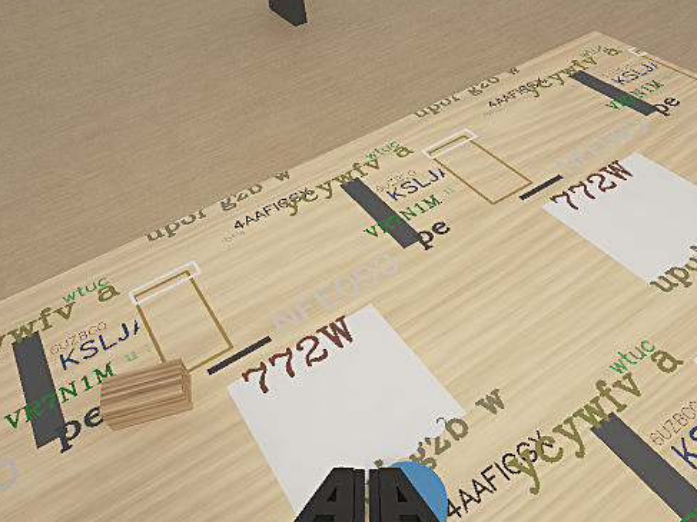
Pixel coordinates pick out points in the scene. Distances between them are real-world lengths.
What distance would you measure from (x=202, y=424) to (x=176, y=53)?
6.875ft

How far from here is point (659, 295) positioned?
1.684 feet

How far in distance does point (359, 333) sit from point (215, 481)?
0.17 metres

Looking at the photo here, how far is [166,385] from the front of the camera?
0.47 meters

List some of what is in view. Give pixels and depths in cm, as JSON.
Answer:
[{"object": "block", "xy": [145, 394], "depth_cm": 46.8}]

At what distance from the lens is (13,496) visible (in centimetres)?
45.2

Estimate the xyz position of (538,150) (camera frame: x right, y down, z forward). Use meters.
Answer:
(0.222, -0.129, 0.667)

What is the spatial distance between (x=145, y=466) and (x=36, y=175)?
5.305ft

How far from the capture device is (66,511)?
0.44 m

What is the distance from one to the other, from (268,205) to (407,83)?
1428 millimetres

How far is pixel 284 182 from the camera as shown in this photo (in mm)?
675

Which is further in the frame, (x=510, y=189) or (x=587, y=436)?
(x=510, y=189)

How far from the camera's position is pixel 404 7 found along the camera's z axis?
92.17 inches

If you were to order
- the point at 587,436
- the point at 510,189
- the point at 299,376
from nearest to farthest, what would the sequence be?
1. the point at 587,436
2. the point at 299,376
3. the point at 510,189

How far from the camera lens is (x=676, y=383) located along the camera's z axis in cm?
45.5

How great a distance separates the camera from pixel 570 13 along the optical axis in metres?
2.17

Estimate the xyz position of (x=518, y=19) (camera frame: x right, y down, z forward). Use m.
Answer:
(0.653, -0.928, 2.176)
